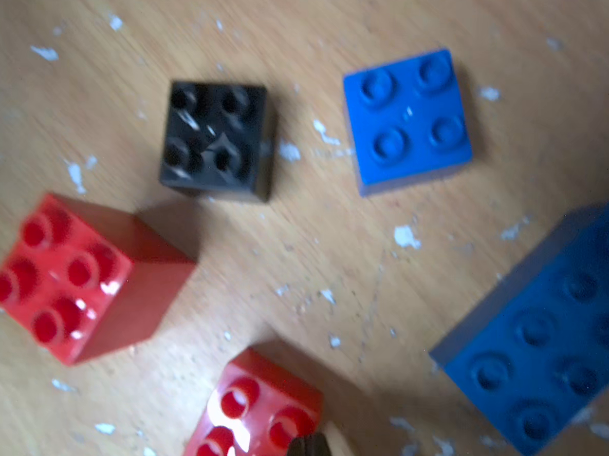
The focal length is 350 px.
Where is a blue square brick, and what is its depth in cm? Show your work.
Pixel: (406, 115)
Edge pixels: (352, 134), (463, 108)
Apparent size = √((463 - 352)² + (134 - 108)²) = 114 px
Actual size ≈ 3.1 cm
Distance from the camera = focal length · actual size / apparent size = 350 · 3.1 / 114 = 9.5 cm
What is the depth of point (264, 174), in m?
0.113
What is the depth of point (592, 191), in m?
0.109
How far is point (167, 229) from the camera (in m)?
0.125
